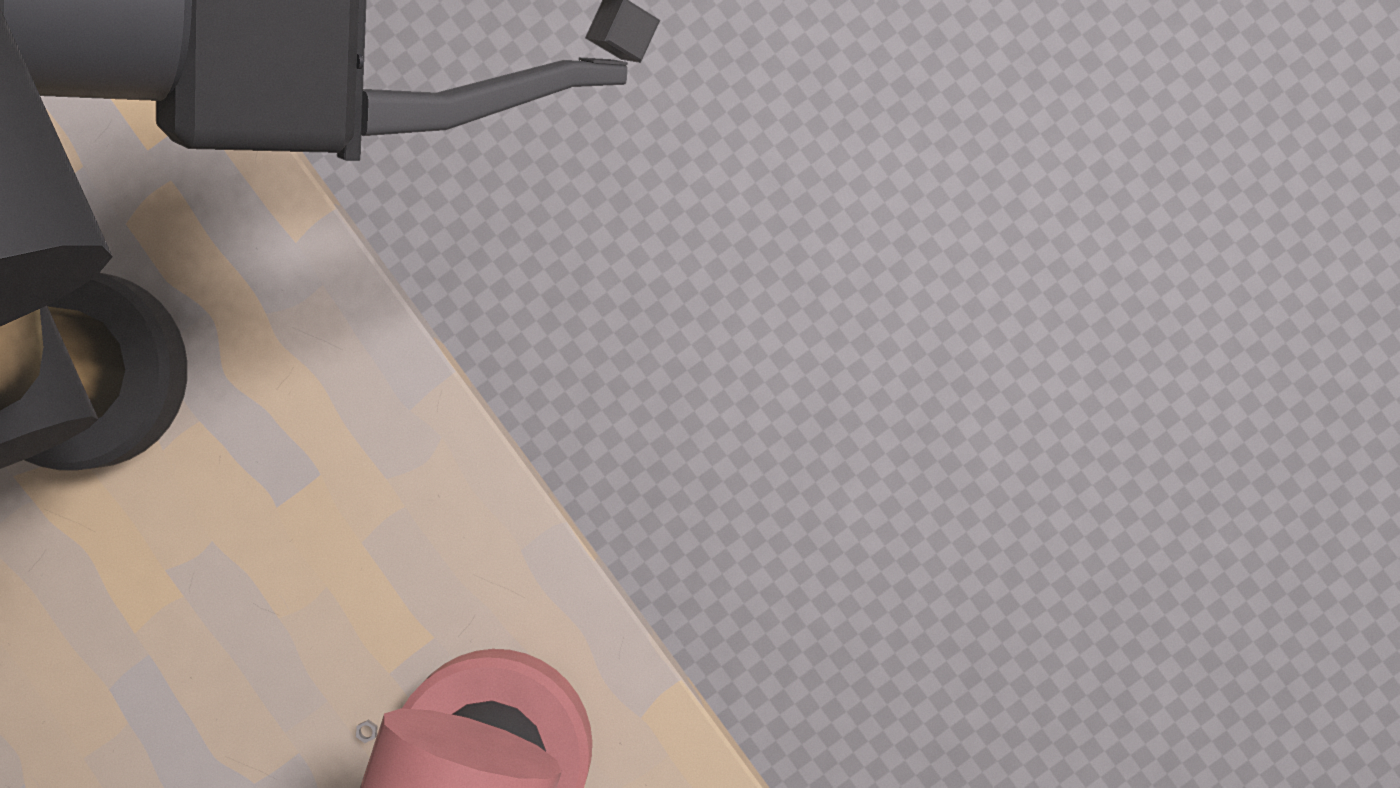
[request] Who is nearer to the camera, the nut seen at (362,736) or the spot at pixel (997,33)?
[reply] The nearer one is the nut seen at (362,736).
[request] Give me the depth of the block seen at (622,29). Give it in meters.
[reply] The depth is 0.59 meters.
[request] Calculate the distance from the block seen at (622,29) to the nut seen at (362,736). Give it in meters.
[reply] I get 0.40 meters.
